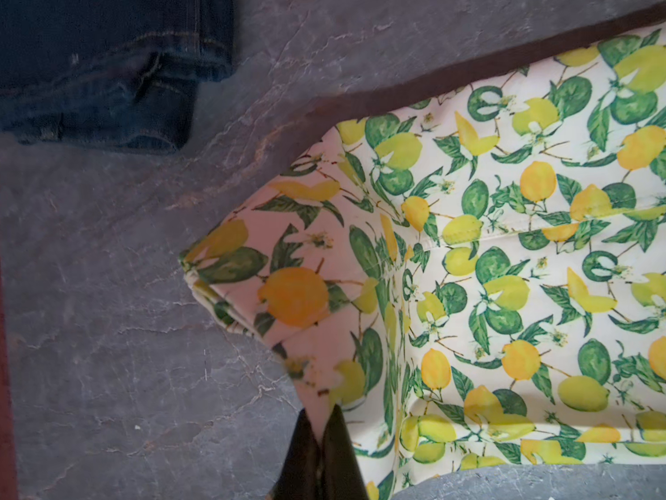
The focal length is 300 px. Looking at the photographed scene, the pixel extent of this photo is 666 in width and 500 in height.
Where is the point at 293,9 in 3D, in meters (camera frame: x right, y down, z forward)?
(-0.032, -0.180, 0.241)

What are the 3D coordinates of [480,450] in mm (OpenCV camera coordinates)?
(91, 117, 192)

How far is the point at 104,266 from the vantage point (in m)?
0.275

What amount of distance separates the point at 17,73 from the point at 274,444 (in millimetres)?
354

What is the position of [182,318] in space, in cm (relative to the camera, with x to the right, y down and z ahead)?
(-13.3, 5.6, 26.0)

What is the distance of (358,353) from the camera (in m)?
0.097

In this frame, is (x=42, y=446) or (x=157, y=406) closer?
(x=157, y=406)

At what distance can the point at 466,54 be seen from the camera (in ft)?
0.713

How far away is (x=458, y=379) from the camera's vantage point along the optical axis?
20.4 cm

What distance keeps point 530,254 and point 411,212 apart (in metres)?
0.078

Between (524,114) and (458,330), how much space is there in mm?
130

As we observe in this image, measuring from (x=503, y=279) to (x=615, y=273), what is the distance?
0.201 ft

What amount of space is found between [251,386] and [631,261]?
0.272 m

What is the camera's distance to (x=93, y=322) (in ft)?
0.911

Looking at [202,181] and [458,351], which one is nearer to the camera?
[458,351]

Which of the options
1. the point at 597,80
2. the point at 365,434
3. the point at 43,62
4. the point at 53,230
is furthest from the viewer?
the point at 53,230

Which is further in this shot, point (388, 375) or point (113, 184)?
point (113, 184)

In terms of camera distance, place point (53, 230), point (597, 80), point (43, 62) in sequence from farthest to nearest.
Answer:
1. point (53, 230)
2. point (43, 62)
3. point (597, 80)

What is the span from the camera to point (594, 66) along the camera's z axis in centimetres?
17.2

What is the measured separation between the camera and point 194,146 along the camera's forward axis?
257 millimetres

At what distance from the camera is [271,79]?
0.801ft

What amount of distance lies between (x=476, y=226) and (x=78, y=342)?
36.4cm

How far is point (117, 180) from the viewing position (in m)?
0.272
